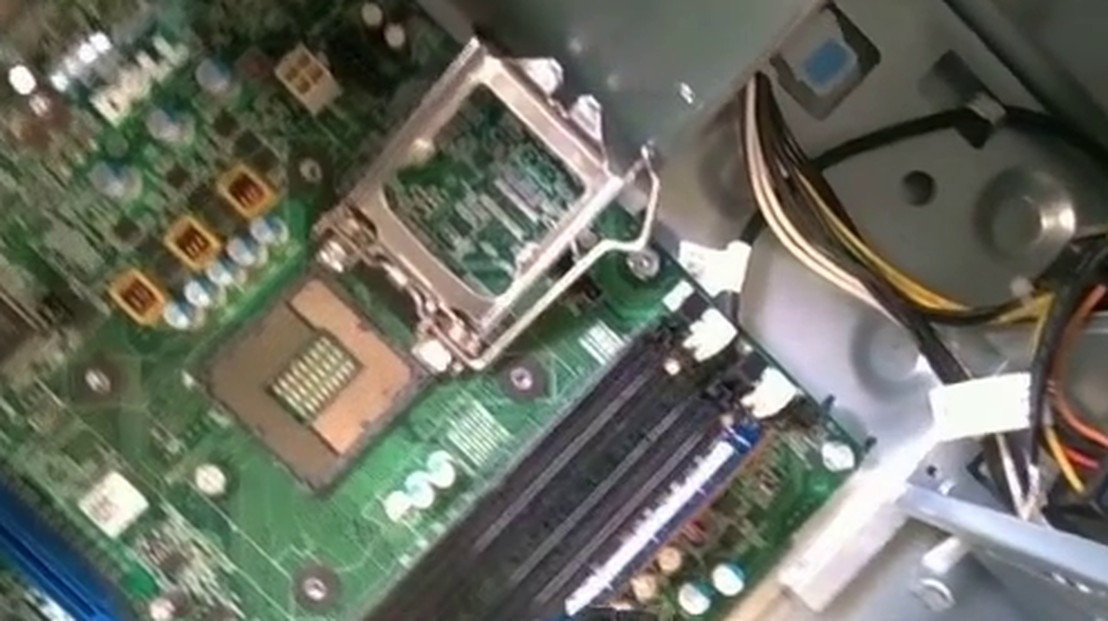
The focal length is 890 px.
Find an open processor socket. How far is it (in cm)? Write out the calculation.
Location: (319, 366)
Opposite edges: (255, 323), (371, 439)
Span in the image = sqrt((371 - 255)^2 + (439 - 323)^2) = 164 px
True span ≈ 4.1 cm
Depth = focal length * true span / span in the image = 890 * 4.1 / 164 = 22.2 cm
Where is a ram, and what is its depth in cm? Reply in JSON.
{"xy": [633, 530], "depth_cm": 22.3}
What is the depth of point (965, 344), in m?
0.237
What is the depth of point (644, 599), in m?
0.223
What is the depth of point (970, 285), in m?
0.246
